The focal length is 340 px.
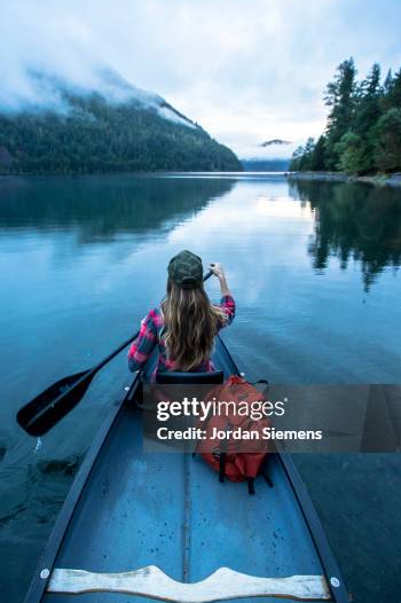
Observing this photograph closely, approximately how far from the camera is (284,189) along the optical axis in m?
65.0

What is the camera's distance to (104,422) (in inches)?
149

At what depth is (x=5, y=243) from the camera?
762 inches

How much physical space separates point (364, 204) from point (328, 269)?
20642 mm

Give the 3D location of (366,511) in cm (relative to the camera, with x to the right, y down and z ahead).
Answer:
(196, 249, 405)

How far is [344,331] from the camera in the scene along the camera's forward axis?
8673 mm

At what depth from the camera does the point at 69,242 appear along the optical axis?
19.4 m

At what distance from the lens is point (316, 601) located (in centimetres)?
237

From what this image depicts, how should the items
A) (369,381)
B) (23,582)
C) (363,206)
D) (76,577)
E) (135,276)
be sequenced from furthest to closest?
(363,206) → (135,276) → (369,381) → (23,582) → (76,577)

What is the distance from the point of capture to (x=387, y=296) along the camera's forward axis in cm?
1110

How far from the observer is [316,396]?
20.4 ft

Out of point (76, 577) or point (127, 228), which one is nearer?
point (76, 577)

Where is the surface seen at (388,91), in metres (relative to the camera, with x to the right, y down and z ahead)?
(34.34, -38.37, 62.47)

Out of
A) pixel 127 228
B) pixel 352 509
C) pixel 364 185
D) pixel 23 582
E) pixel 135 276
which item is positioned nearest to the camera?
pixel 23 582

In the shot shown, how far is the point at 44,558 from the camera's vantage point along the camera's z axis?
240 cm

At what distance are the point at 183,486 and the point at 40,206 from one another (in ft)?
124

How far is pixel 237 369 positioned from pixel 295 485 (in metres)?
2.09

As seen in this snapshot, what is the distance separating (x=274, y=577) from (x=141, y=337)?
2362mm

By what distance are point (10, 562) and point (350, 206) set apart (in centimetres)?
3248

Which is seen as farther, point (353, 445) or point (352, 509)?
point (353, 445)

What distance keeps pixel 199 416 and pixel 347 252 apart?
15.4 metres

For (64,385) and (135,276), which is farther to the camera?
(135,276)

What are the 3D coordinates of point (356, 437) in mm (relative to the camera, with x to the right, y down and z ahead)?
(2358, 2050, 5167)
